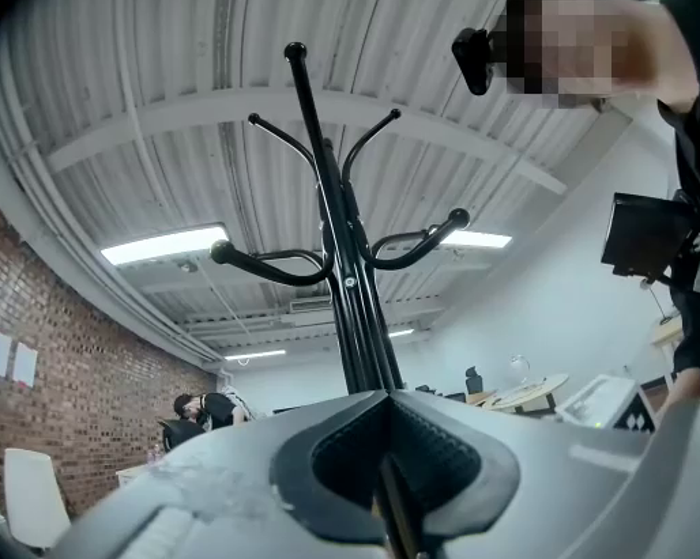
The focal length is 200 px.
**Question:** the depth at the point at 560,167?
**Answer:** 65 inches

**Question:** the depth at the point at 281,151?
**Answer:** 61 inches

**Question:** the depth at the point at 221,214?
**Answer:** 75 inches

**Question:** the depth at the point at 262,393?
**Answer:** 161 inches

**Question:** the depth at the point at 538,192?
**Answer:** 79 inches

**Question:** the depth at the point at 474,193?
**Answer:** 83 inches

